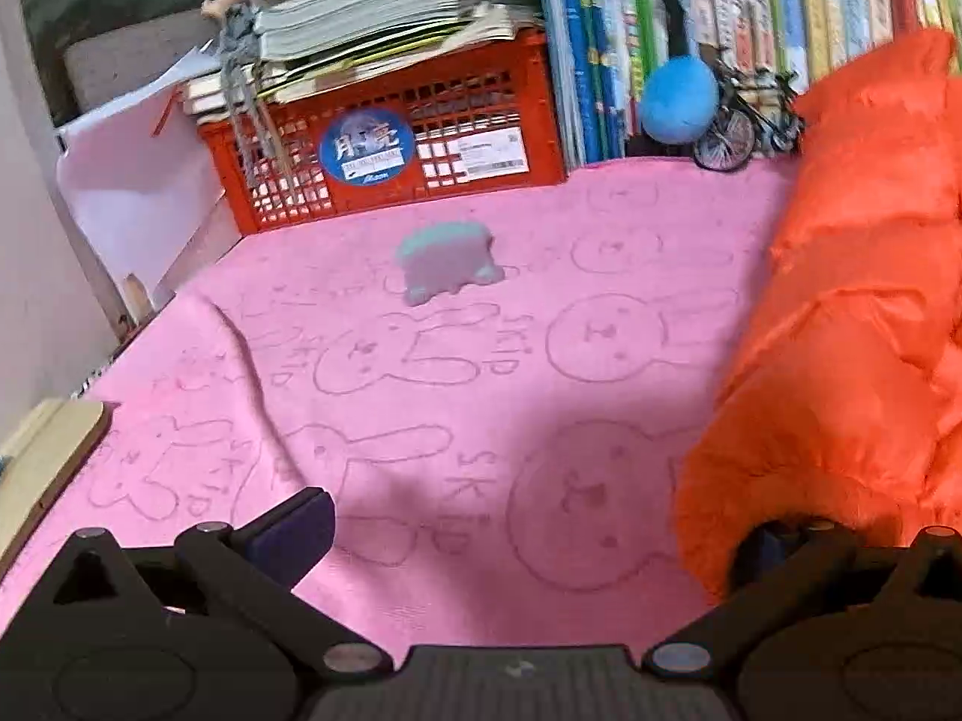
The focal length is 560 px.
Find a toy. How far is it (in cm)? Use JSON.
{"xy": [444, 258], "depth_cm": 34.5}
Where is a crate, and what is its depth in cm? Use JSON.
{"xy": [448, 99], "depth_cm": 44.6}
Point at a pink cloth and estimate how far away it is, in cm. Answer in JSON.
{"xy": [493, 441], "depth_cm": 21.9}
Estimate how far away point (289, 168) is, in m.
0.507
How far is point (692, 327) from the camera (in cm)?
25.6
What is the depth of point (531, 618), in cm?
15.2
